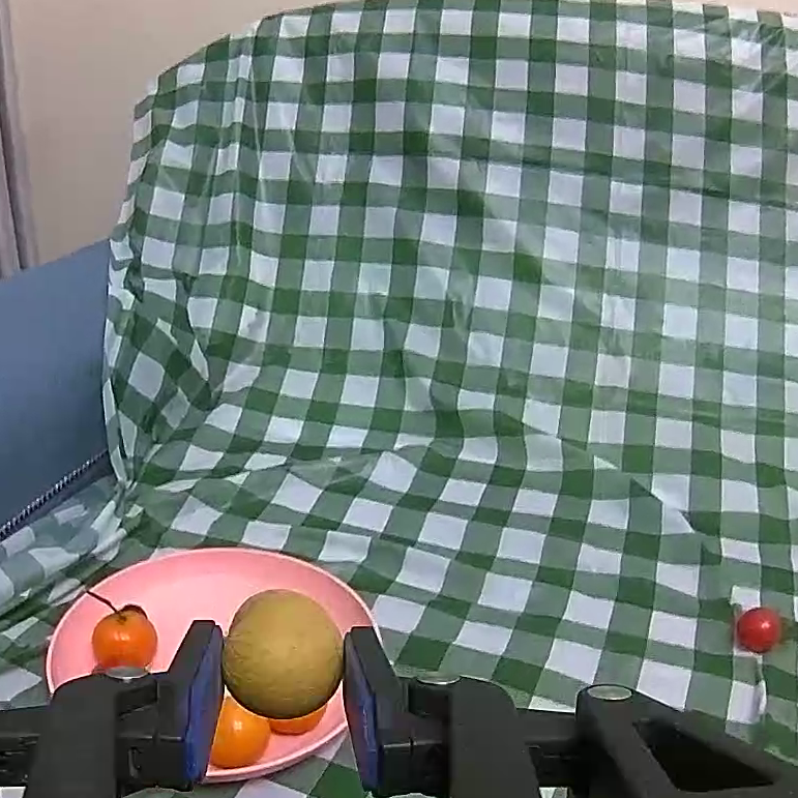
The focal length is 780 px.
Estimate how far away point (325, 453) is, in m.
0.69
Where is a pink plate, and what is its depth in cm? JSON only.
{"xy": [198, 583], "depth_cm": 52.0}
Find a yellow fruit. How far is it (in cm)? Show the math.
Pixel: (284, 653)
Endpoints: (282, 590), (282, 719)
Apparent span = 719 - 590 = 129 px
True span ≈ 2.4 cm
Depth = focal length · true span / apparent span = 780 · 2.4 / 129 = 14.5 cm
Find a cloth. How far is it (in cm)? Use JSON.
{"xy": [589, 326], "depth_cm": 67.6}
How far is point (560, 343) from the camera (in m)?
0.68
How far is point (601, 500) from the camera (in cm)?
58.5
